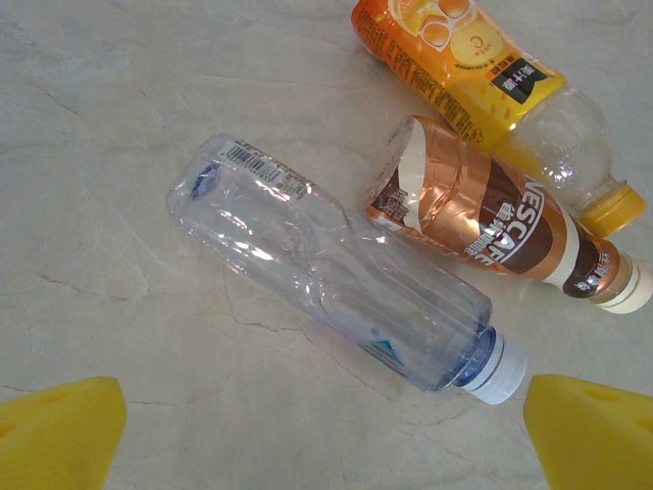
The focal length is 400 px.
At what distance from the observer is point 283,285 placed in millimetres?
182

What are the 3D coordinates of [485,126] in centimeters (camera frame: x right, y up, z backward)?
(9.2, 6.7, -22.4)

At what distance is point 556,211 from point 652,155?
0.524 ft

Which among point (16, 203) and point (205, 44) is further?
point (205, 44)

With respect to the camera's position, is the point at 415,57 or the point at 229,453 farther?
the point at 415,57

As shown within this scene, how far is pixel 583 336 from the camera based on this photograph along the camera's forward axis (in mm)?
234

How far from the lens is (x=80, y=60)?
250mm

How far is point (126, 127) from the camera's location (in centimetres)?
23.9

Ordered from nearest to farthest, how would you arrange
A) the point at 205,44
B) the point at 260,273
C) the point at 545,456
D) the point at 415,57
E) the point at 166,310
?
the point at 545,456 < the point at 260,273 < the point at 166,310 < the point at 415,57 < the point at 205,44

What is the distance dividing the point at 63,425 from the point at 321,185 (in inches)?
7.51

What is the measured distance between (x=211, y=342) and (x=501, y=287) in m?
0.168

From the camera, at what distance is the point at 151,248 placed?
8.56 inches

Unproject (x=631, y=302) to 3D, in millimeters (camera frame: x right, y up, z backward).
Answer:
(170, -31, -216)

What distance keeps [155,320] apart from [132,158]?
0.317 ft

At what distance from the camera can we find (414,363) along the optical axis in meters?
0.179

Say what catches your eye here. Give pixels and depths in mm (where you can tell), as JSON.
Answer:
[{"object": "clear bottle", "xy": [338, 272]}, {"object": "orange-labelled bottle", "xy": [469, 71], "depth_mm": 221}, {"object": "brown-labelled bottle", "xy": [491, 219], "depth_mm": 189}]

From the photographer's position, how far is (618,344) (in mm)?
235

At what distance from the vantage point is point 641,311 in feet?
0.800
